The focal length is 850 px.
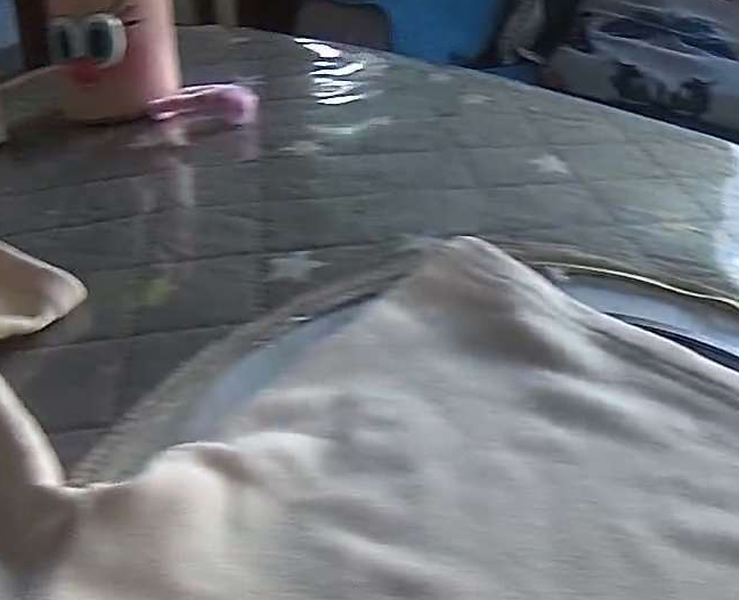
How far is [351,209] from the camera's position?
412 millimetres

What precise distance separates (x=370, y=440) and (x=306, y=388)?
3.4cm

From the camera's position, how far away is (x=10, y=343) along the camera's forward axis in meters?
0.324

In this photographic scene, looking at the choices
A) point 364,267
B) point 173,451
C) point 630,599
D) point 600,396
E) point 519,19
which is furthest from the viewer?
point 519,19

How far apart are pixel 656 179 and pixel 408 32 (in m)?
1.057

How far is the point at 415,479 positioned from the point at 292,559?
4.8 cm

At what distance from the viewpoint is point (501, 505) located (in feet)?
0.809

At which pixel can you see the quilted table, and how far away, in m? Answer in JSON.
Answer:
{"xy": [599, 220], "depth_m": 0.405}

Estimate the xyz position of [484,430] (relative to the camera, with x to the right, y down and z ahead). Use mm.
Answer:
(38, 43, 276)

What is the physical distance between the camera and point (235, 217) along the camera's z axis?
0.410 m

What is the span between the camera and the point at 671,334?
32.6 cm

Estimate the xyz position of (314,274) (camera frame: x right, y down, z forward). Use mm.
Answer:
(-23, -11, 361)

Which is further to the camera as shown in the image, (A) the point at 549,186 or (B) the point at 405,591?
(A) the point at 549,186

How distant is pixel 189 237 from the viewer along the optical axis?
15.48 inches

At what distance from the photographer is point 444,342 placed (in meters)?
0.315

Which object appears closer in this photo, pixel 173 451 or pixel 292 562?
pixel 292 562

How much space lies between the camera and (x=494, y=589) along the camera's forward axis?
21.9 cm

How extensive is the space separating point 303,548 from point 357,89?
400 millimetres
